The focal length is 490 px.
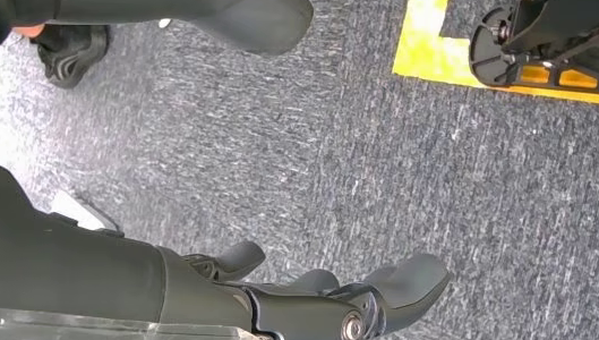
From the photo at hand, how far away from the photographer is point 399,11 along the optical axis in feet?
2.524

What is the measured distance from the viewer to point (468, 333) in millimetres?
670

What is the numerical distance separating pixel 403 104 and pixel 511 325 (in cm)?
34.7

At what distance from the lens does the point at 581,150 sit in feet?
1.936

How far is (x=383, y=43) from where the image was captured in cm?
78.5

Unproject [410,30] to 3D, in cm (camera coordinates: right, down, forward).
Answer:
(17.5, -22.0, 75.4)

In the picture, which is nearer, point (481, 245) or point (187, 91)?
point (481, 245)

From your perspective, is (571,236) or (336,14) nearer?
(571,236)

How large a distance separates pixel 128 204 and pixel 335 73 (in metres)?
0.682

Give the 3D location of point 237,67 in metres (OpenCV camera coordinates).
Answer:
(-0.128, -0.213, 1.009)

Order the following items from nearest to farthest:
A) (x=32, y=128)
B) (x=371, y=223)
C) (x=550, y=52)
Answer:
(x=550, y=52), (x=371, y=223), (x=32, y=128)

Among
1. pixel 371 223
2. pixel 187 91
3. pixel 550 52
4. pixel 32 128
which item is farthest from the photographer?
pixel 32 128

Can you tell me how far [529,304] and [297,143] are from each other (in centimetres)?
46.0

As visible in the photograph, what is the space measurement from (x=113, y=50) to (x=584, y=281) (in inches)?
48.78

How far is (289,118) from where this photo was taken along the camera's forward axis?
2.974ft

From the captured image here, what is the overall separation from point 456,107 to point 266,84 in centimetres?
39.4

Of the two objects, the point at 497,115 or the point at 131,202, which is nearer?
the point at 497,115

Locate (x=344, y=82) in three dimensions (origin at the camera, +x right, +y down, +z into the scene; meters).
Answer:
(0.078, -0.151, 0.829)

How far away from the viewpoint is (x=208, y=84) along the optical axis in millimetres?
1064

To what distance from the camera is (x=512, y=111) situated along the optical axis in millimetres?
646

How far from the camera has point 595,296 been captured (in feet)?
1.876

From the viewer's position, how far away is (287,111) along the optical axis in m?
0.910

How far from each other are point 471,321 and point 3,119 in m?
1.819
